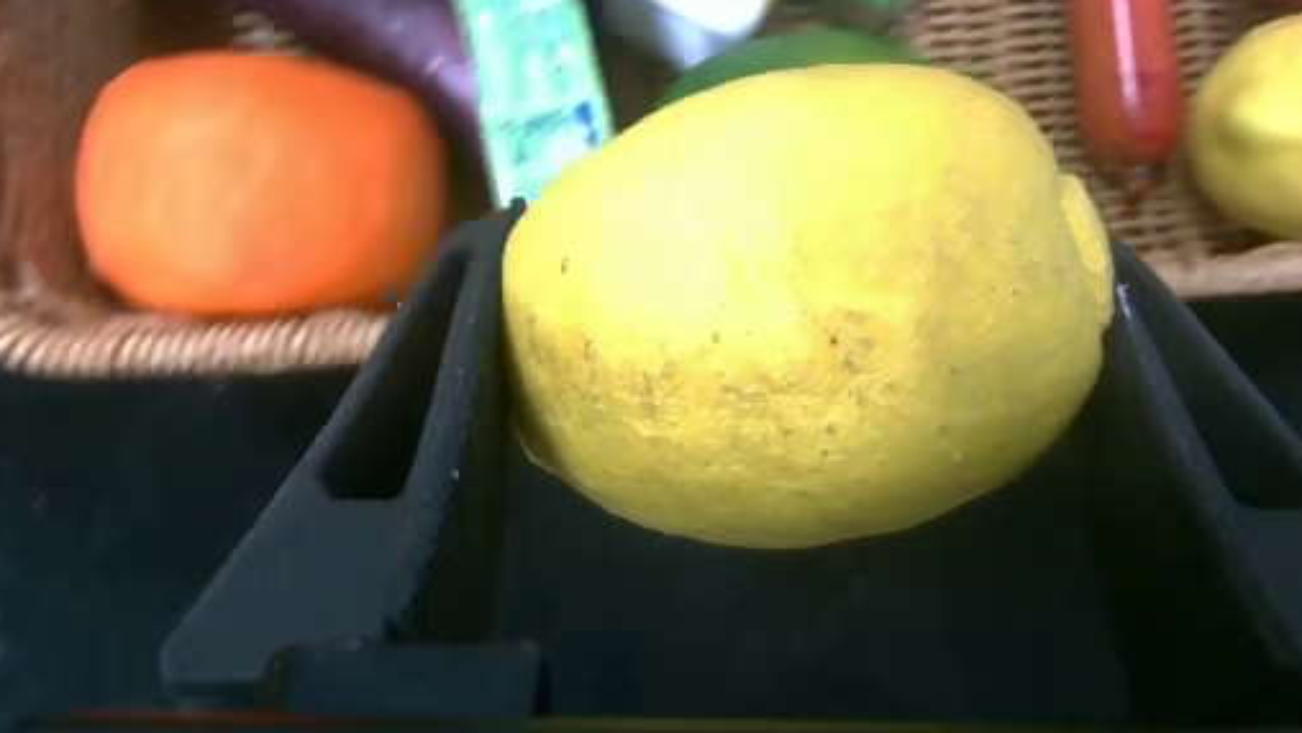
> Do you know how wide the lemon located at (808, 272) is?
7.0 cm
> the depth at the lemon located at (808, 272)?
8.1 cm
